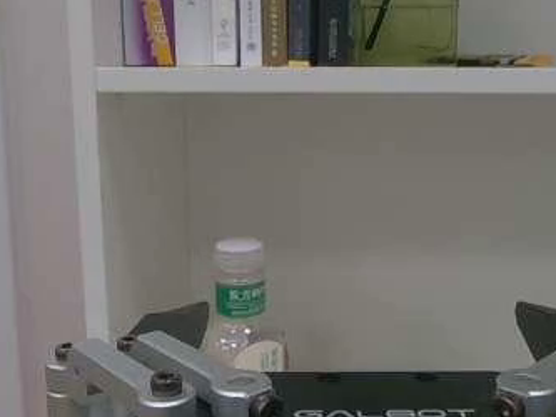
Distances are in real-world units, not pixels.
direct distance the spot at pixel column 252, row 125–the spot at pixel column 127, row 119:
194 mm.
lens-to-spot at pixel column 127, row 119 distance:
563 mm.
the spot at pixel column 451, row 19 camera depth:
555 mm.
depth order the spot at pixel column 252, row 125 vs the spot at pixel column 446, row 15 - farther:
The spot at pixel column 252, row 125.
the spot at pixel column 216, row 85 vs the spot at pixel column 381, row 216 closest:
The spot at pixel column 216, row 85.
